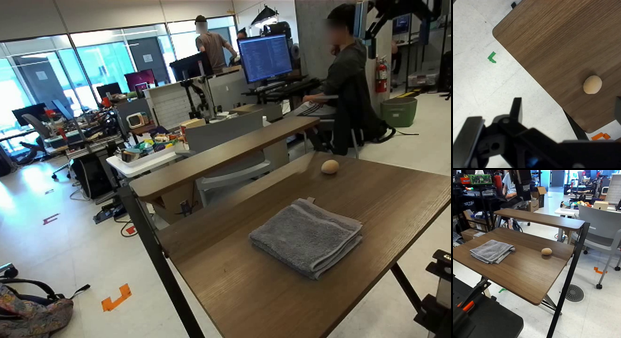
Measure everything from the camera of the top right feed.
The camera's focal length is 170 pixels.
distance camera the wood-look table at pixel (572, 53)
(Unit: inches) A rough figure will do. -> Estimated at 18 in.
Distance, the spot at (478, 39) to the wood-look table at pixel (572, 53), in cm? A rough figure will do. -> I'd say 88 cm.
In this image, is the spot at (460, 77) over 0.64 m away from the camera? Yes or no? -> Yes
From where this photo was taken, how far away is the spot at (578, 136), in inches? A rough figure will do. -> Depth: 24 in.
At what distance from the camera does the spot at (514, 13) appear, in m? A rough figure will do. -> About 0.41 m from the camera.
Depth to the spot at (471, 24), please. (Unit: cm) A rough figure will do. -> About 111 cm.
